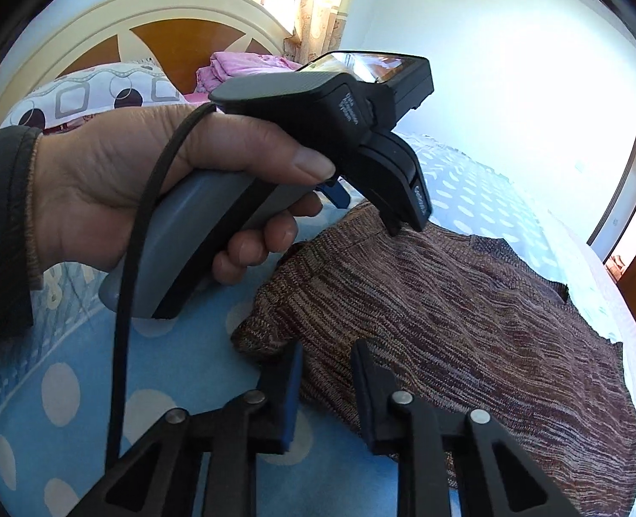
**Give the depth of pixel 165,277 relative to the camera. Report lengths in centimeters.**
About 9.7 centimeters from the camera.

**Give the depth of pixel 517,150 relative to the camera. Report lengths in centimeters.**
About 147.3 centimeters from the camera.

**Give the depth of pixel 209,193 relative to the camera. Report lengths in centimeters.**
About 9.5 centimeters from the camera.

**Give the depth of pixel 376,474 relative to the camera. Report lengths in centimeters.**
About 8.2 centimeters from the camera.

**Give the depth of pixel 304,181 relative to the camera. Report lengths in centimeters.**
About 10.3 centimeters from the camera.

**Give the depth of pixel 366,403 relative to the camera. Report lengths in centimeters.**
About 7.5 centimeters from the camera.

